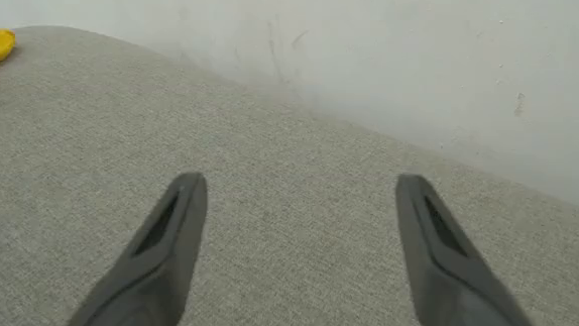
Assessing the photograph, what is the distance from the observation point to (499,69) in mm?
393

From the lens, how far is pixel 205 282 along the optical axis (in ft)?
0.751

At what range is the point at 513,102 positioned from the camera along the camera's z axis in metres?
0.401

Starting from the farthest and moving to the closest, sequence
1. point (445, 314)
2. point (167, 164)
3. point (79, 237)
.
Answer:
point (167, 164) → point (79, 237) → point (445, 314)

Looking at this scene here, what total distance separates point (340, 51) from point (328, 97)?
0.057m

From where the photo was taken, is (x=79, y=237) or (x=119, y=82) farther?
(x=119, y=82)

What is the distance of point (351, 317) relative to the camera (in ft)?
0.704

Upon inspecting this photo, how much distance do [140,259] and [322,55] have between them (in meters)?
0.442

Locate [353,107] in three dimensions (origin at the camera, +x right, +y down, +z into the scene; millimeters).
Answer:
(66, -58, 513)

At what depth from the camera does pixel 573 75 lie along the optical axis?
0.360 meters

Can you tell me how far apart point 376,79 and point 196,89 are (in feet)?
0.580

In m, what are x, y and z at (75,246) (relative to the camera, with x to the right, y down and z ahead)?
(-0.103, 0.040, 0.246)

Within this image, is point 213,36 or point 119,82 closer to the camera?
point 119,82

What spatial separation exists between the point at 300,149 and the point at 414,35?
0.177 meters

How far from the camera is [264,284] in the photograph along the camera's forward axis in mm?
228

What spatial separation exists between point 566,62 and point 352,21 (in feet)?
0.613

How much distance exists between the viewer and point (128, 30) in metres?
0.707

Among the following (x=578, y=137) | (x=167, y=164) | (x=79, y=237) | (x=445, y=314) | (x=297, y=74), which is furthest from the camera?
(x=297, y=74)

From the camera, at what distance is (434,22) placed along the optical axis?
40.8 cm

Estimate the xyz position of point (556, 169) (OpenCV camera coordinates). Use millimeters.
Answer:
(220, 5, 406)

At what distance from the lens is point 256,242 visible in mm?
250

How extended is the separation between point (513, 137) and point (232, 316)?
306 mm
